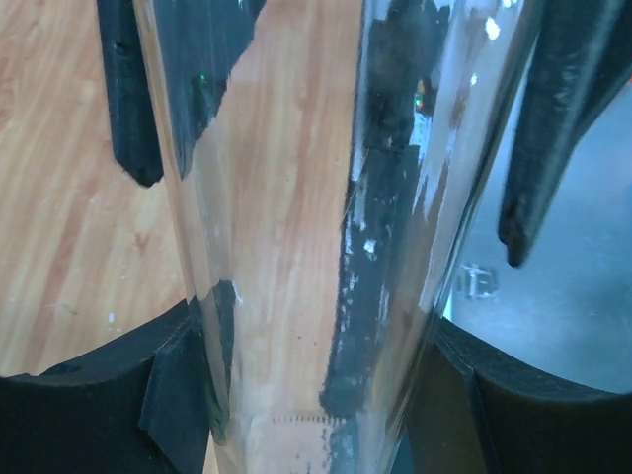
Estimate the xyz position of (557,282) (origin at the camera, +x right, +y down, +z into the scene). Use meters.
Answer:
(0.308, 0.059, 0.543)

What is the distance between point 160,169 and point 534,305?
0.530 meters

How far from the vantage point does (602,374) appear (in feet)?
1.700

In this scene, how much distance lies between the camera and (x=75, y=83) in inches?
17.39

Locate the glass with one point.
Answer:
[303,247]

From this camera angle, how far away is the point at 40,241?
0.388 m

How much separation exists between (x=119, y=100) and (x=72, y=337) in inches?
13.81

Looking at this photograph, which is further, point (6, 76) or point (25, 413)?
point (6, 76)

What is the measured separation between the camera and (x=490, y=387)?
67mm

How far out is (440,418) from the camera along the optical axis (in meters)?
0.086

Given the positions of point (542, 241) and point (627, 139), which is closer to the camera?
point (542, 241)

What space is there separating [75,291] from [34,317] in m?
0.038

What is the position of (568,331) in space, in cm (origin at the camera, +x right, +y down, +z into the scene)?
(31.2, 11.7, 52.4)

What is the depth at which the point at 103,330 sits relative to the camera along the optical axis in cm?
38.1

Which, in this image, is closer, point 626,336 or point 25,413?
point 25,413

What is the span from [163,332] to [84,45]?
1.572 feet

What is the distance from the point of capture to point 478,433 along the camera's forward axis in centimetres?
6.7

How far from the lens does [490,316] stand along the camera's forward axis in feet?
1.644
